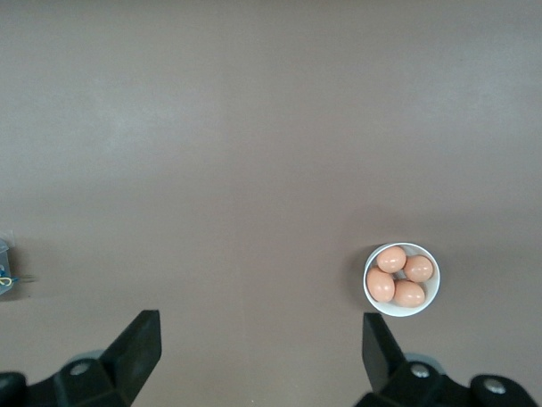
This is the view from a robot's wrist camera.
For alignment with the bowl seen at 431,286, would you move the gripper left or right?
right
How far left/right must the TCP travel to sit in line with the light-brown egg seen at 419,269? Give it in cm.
right 21.6
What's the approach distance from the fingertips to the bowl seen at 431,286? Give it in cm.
35.9
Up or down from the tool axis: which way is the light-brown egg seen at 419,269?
down
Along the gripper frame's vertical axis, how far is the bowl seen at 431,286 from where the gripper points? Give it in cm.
down 12.8
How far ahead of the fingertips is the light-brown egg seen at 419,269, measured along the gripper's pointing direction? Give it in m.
0.352
